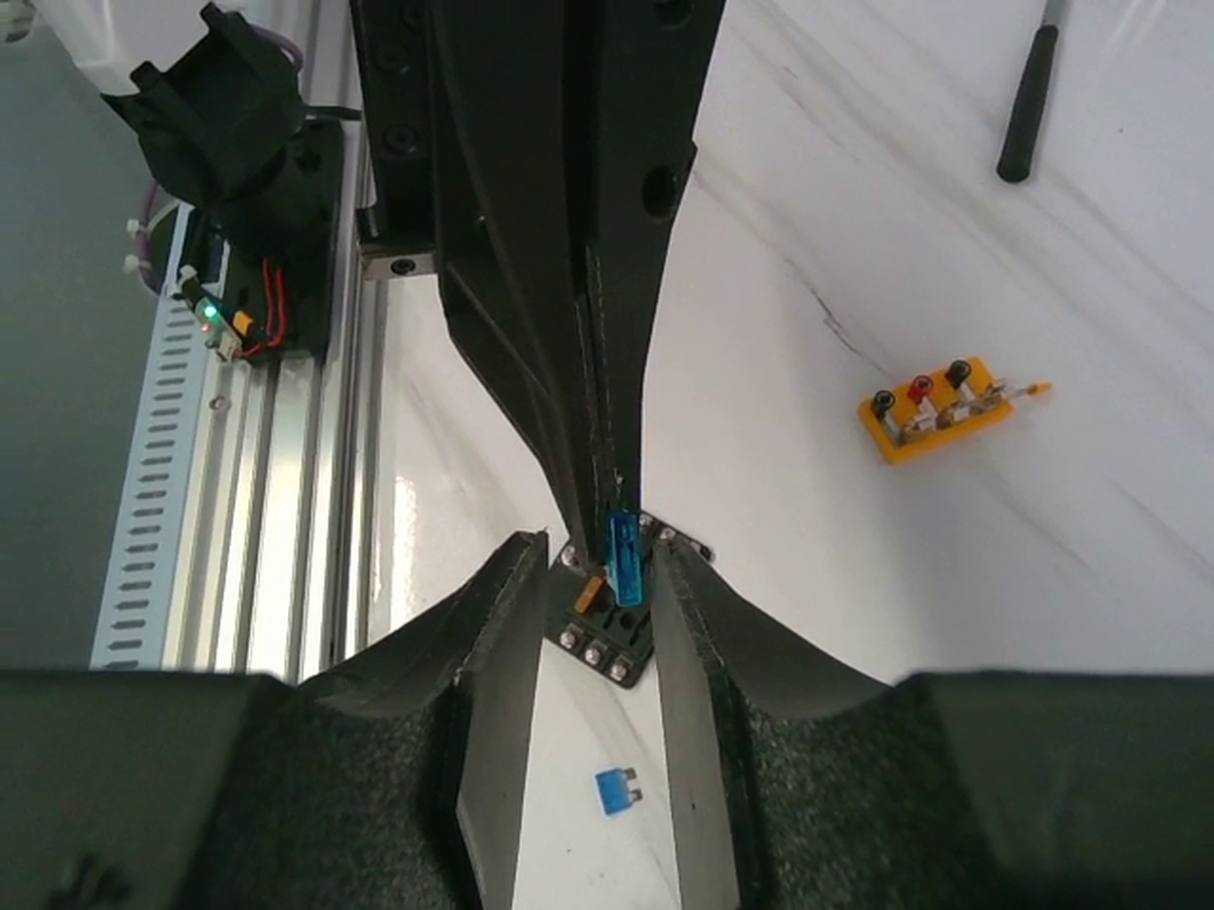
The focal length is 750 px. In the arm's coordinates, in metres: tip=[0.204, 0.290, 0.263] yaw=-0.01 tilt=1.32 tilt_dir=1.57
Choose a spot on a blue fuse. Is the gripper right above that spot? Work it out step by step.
Blue fuse: pixel (621, 522)
Where the gripper would land: (591, 575)
Gap right in the picture ≈ 0.007 m
Gap up in the picture ≈ 0.009 m
Picture right, in the arm's axes = (cos(yaw), sin(yaw)) = (cos(-0.01), sin(-0.01)) = (1.000, -0.010)
Picture up, in the arm's axes = (-sin(yaw), cos(yaw)) = (0.010, 1.000)
Move = gap right × picture right + gap up × picture up = 0.007 × (1.000, -0.010) + 0.009 × (0.010, 1.000) = (0.007, 0.009) m
New position = tip + move = (0.204, 0.290) + (0.007, 0.009) = (0.211, 0.299) m
Length of the move = √(0.007² + 0.009²) = 0.011 m
Lined up (within 0.02 m)? 0.011 < 0.02, so yes
